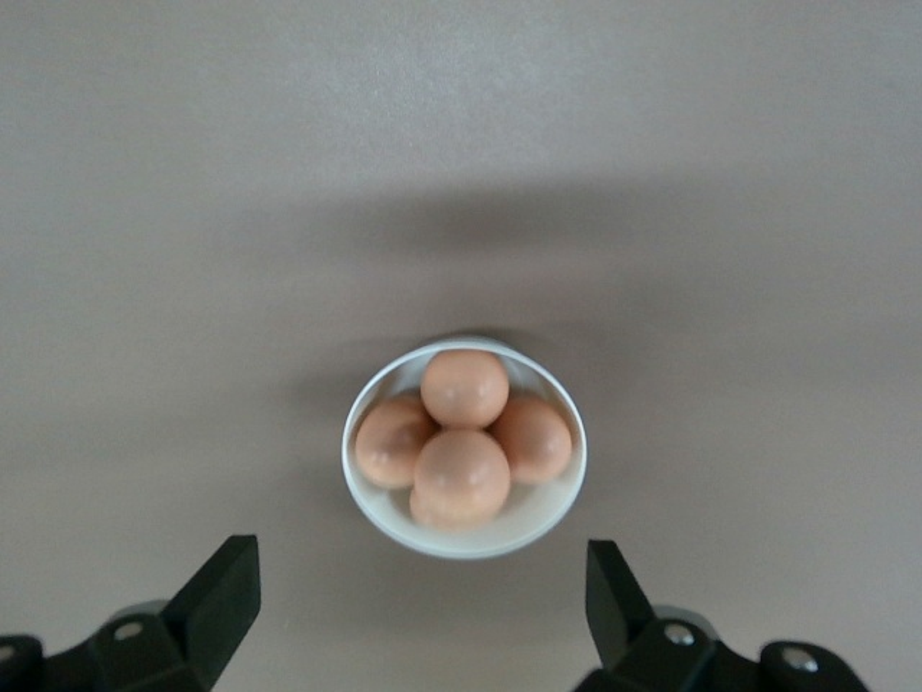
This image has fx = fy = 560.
spatial distance the bowl at [533, 511] to the egg at [529, 431]	5.3 centimeters
required jaw opening for the egg at [529, 431]	3.2 centimeters
the egg at [529, 431] depth estimate	26.8 centimeters
